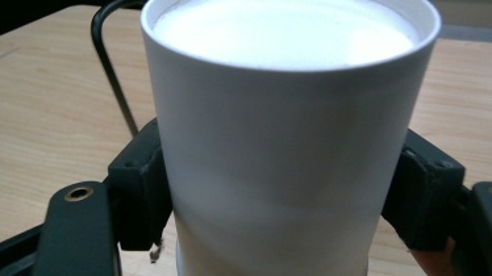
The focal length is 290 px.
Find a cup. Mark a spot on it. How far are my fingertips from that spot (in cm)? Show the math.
Where the fingertips would meet: at (270, 139), depth ≈ 11.2 cm
Cup: at (307, 149), depth ≈ 5.0 cm
Forward = object depth - fingertip depth = 5.0 - 11.2 = -6.2 cm
Right of the fingertips ≈ 0.1 cm
Down from the fingertips ≈ -0.3 cm
Distance = √(forward² + right² + down²) = √((-6.2)² + 0.1² + (-0.3)²) = 6.2 cm
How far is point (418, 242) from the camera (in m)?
0.072
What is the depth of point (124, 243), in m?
0.073
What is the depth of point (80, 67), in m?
0.392
